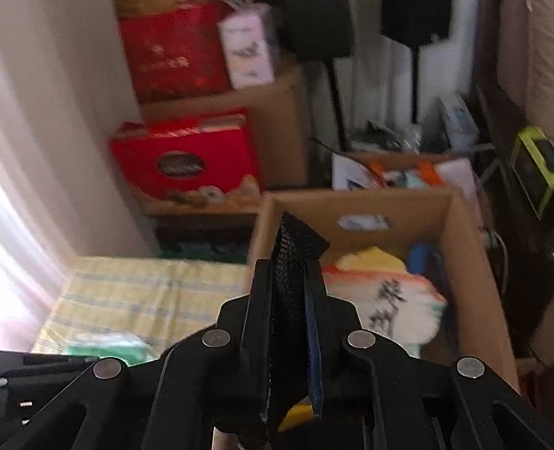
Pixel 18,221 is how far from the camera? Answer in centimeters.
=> 47.6 centimeters.
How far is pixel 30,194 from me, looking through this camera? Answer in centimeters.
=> 47.7 centimeters.
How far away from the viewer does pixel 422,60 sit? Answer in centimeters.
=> 94.8 centimeters.
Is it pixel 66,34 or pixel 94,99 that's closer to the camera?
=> Pixel 66,34.
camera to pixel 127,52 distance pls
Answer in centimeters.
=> 67.8 centimeters.
